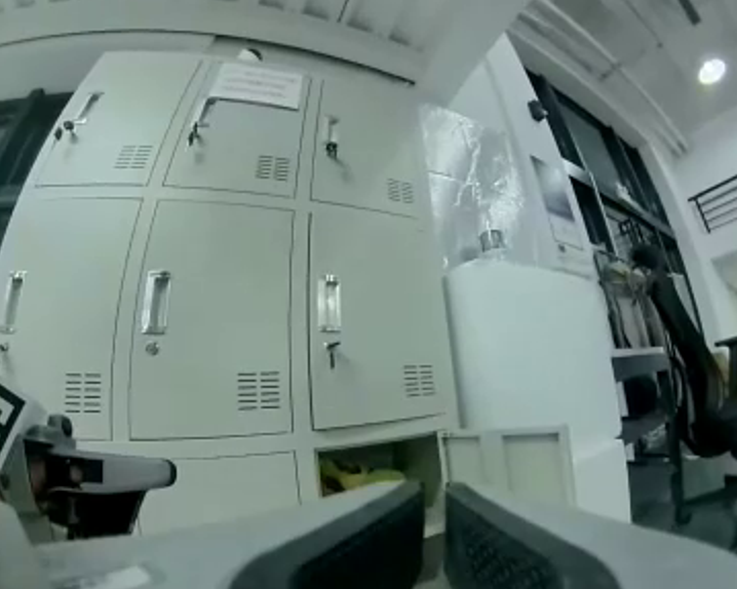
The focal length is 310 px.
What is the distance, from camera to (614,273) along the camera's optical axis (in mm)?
1797

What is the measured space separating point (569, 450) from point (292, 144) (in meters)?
0.818

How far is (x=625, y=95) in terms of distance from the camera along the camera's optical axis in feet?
11.213

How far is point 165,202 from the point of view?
21.97 inches

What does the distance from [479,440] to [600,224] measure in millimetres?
3079

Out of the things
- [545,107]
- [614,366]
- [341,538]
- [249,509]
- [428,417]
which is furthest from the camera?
[545,107]

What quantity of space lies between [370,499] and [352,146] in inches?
31.01

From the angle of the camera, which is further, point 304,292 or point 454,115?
point 454,115

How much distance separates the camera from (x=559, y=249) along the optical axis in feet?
5.331

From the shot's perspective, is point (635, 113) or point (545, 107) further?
point (635, 113)

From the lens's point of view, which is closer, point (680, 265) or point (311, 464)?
point (311, 464)

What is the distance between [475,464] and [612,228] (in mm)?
3543

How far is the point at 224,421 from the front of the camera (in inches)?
18.36

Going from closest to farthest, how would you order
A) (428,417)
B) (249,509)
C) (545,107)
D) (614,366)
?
(249,509) → (428,417) → (614,366) → (545,107)

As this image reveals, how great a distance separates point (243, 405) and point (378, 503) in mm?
464

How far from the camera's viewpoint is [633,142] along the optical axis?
396.7 centimetres

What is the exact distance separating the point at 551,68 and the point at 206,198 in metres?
4.799

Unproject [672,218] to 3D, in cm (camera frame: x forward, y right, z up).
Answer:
(353.2, 483.7, 141.7)

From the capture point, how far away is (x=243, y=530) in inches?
2.69

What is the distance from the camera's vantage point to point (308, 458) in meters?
0.481

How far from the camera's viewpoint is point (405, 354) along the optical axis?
1.951 feet

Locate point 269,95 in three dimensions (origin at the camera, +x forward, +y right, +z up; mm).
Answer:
(721, -259, 494)

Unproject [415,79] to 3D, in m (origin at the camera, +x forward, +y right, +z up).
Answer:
(1.655, 0.229, 1.286)
